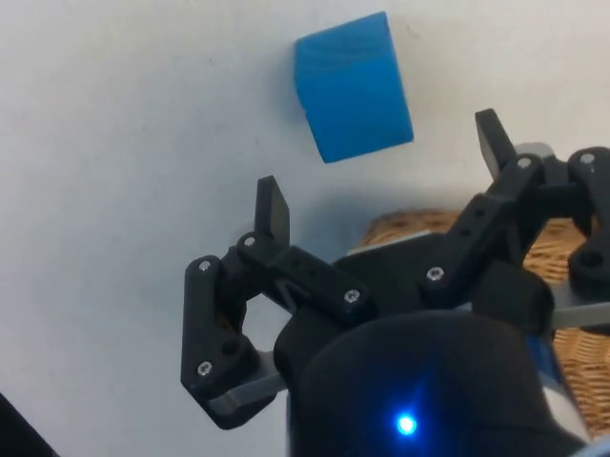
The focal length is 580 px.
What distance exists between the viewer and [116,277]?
428mm

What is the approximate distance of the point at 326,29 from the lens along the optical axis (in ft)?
0.99

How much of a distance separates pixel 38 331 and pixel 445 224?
0.33m

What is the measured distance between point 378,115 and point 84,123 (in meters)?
0.18

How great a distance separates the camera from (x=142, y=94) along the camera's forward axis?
330mm

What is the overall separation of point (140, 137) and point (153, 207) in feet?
0.17

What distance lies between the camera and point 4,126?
0.35 meters

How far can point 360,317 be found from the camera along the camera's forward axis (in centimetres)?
13.7

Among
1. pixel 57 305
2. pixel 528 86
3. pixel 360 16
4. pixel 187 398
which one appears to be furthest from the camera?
pixel 187 398

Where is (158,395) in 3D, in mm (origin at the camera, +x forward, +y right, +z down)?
(529, -135, 143)

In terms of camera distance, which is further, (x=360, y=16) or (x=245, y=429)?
(x=245, y=429)

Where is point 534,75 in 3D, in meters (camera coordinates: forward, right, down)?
(0.317, 0.123, -0.089)

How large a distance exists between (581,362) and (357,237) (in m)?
0.22

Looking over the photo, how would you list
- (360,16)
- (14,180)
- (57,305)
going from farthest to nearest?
(57,305), (14,180), (360,16)

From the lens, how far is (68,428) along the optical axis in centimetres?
57.0

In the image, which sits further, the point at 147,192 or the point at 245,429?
the point at 245,429

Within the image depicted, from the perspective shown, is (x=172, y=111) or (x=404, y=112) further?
(x=172, y=111)

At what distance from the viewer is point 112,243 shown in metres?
0.41

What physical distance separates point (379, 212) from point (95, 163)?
182 mm

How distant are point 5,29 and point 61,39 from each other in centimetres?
2.9

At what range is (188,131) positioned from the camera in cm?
34.5

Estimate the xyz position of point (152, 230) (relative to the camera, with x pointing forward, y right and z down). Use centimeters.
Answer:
(39.7, -10.5, -0.5)

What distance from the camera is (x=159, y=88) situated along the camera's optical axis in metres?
0.33
